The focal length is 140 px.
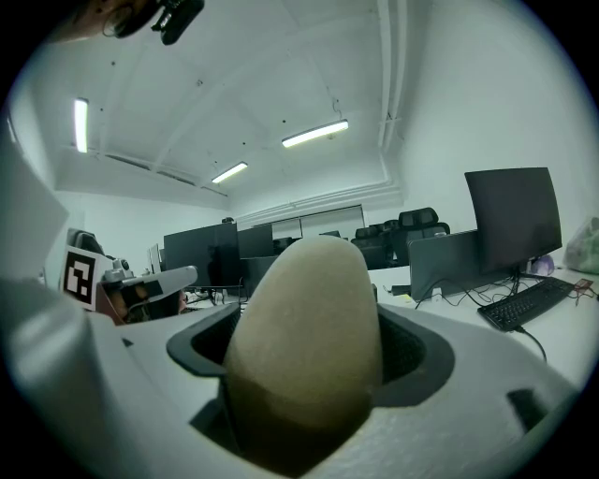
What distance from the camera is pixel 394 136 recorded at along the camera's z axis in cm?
229.2

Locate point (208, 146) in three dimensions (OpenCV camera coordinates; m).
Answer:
(-2.094, -2.043, 2.548)

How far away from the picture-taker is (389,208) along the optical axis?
117.94 inches

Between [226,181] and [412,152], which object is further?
[226,181]

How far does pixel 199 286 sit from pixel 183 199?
13.936 feet

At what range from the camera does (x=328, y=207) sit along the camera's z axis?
12.307 feet

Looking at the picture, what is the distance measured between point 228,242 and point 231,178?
4.371 meters

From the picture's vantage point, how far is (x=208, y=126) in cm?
202.2

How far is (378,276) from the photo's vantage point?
2.854ft

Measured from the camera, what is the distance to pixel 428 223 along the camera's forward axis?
972mm

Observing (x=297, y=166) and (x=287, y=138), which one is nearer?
(x=287, y=138)

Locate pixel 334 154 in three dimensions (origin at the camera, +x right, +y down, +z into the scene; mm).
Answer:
(890, -2114, 3313)

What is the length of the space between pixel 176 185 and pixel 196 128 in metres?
2.211

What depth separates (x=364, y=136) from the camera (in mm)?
2646

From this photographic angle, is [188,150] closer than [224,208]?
Yes

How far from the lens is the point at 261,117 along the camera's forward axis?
2110mm

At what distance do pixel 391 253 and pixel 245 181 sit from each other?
15.700 feet
